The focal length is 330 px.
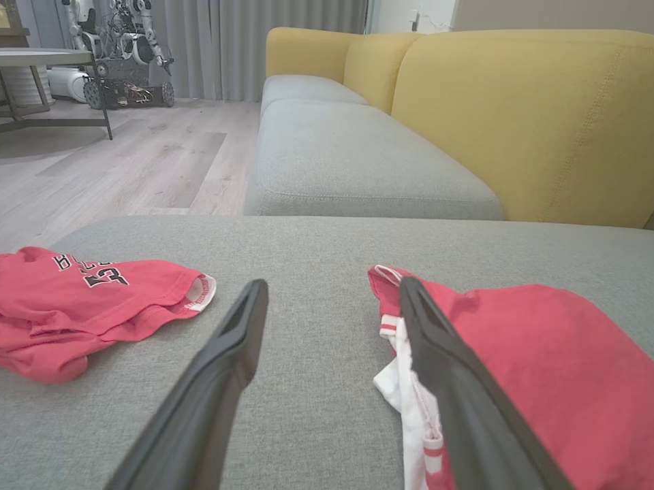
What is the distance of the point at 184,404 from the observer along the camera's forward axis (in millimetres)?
61

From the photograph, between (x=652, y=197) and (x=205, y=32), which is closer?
(x=652, y=197)

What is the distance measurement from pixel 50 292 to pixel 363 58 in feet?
7.462

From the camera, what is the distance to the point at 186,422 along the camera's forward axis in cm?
5.8

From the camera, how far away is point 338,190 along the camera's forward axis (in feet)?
2.200

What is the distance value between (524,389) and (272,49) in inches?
120.17

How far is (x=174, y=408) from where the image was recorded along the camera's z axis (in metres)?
0.060

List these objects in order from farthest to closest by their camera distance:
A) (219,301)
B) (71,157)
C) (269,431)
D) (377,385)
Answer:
(71,157) > (219,301) > (377,385) > (269,431)

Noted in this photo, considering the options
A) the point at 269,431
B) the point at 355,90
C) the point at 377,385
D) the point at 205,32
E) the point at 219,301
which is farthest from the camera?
the point at 205,32

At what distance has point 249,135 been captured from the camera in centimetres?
236.3

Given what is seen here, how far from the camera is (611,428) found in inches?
7.60

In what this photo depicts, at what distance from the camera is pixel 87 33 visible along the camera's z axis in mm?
2835

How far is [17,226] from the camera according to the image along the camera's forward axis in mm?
1093

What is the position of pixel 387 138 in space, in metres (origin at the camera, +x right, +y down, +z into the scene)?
(0.177, -0.309, 0.975)

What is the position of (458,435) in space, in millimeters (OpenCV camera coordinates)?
(27, 39, 64)

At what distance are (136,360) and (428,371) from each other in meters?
0.239

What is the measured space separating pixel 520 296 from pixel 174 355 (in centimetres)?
28.8

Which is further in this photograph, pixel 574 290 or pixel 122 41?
pixel 122 41

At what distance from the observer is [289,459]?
19.4 centimetres

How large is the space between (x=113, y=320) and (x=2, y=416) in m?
0.088

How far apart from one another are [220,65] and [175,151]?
1.983 m

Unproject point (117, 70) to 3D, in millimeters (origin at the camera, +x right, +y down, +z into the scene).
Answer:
(-1740, -1455, 2778)

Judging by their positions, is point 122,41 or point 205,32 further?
point 205,32
